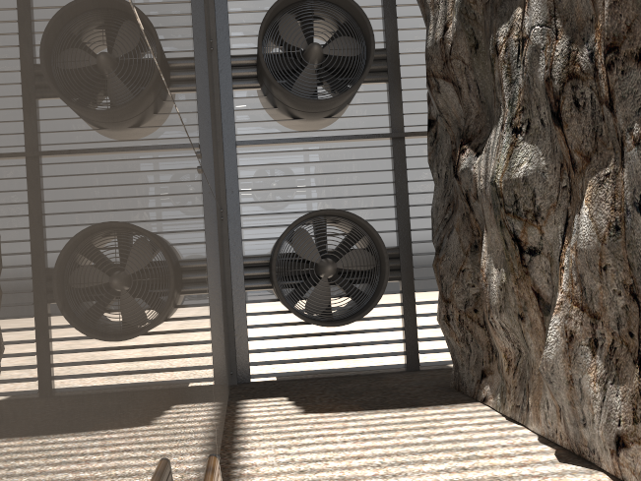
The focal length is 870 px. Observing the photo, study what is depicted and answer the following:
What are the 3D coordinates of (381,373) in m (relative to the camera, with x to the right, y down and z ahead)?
(0.92, 2.01, 13.18)

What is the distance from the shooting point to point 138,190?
2732 mm

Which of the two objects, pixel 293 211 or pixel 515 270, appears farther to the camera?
pixel 293 211

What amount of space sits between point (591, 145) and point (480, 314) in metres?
3.83

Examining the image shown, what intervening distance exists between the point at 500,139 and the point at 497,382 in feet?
9.62

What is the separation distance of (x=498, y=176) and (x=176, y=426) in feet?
16.7

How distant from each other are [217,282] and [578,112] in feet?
13.8

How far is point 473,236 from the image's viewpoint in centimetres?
1008

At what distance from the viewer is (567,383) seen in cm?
676

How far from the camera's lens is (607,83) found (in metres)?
5.95

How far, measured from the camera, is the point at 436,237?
439 inches

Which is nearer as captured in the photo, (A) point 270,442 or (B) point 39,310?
(B) point 39,310

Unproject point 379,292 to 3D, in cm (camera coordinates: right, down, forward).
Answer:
(80, 71, 1187)

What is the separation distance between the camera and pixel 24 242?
4.20 ft

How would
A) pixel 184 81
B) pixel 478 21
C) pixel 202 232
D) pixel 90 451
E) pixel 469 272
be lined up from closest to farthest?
1. pixel 90 451
2. pixel 184 81
3. pixel 202 232
4. pixel 478 21
5. pixel 469 272

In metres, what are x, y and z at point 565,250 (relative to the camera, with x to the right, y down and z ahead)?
(1.97, 0.08, 7.06)

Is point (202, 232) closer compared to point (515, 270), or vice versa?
point (202, 232)

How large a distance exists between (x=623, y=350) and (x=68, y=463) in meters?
5.34

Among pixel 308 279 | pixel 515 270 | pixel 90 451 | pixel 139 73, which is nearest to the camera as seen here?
pixel 90 451

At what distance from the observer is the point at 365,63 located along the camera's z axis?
40.5ft

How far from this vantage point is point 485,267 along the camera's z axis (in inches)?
357

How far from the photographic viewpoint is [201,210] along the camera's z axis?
6726 millimetres

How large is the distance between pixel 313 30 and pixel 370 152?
7.09 ft
